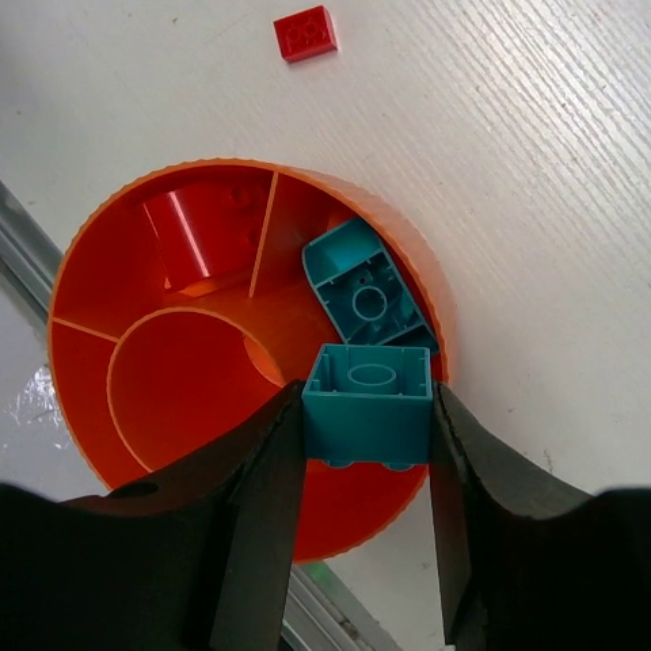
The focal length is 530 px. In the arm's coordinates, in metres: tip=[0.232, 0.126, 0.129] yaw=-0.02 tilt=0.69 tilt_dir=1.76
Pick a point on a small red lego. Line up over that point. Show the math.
Small red lego: pixel (305, 34)
Going straight down, the gripper lands at: (369, 392)
Offset right in the image ~ -0.052 m
Offset up in the image ~ 0.128 m
Image right, in the arm's axes = (cos(yaw), sin(yaw)) = (cos(-0.02), sin(-0.02)) = (1.000, -0.020)
Image up, in the arm's axes = (-sin(yaw), cos(yaw)) = (0.020, 1.000)
Move = offset right * image right + offset up * image up = -0.052 * (1.000, -0.020) + 0.128 * (0.020, 1.000) = (-0.049, 0.129) m
New position = tip + move = (0.232, 0.126) + (-0.049, 0.129) = (0.183, 0.255) m
Length of the move = sqrt((-0.049)**2 + 0.129**2) = 0.138 m
Already lined up (within 0.02 m)? 0.138 >= 0.02, so no
